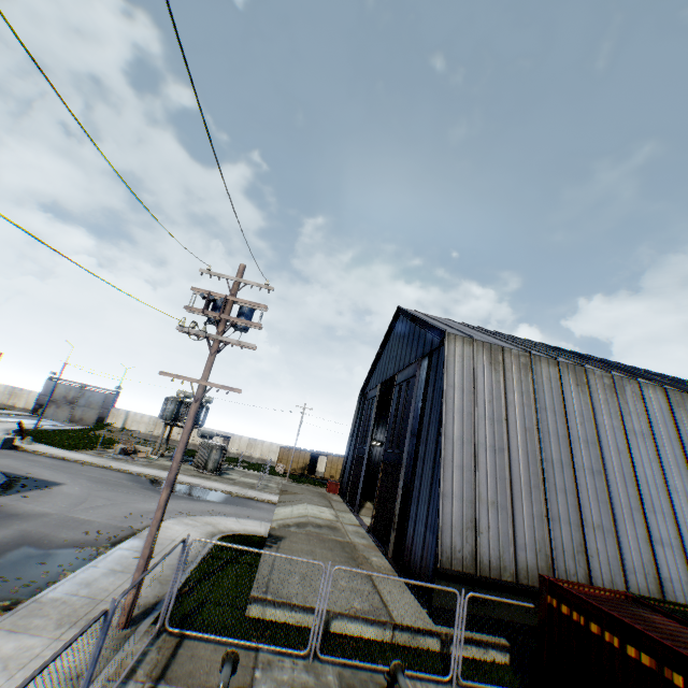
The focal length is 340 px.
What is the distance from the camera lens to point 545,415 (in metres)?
15.4

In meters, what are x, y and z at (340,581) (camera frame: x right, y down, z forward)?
(-0.14, 8.79, 12.75)

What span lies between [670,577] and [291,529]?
54.3 feet

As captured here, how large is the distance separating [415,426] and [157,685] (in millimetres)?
14082

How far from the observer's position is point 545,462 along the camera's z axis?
1430cm

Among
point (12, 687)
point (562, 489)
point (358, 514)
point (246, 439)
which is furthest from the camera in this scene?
point (246, 439)

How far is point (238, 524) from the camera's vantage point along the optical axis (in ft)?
62.2

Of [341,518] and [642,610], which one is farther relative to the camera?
[341,518]

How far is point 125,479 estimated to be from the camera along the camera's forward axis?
24297 millimetres

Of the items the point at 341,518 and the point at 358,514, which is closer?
the point at 341,518

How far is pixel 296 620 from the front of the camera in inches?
399

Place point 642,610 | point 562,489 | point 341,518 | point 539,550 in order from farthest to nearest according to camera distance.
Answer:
point 341,518, point 562,489, point 539,550, point 642,610

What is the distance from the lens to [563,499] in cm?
1371

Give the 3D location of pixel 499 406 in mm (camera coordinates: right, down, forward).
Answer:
(6840, 2769, 15148)

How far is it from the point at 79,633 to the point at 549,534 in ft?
47.2

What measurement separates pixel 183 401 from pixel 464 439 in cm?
3462

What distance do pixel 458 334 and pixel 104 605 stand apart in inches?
620

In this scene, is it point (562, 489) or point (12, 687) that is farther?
point (562, 489)

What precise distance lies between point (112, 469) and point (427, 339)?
25.9 m

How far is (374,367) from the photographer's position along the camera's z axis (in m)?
35.1

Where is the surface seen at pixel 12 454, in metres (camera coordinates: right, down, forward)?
(-23.54, 7.82, 24.42)

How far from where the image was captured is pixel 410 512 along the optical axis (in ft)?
53.5

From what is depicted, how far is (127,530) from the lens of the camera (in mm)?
14984
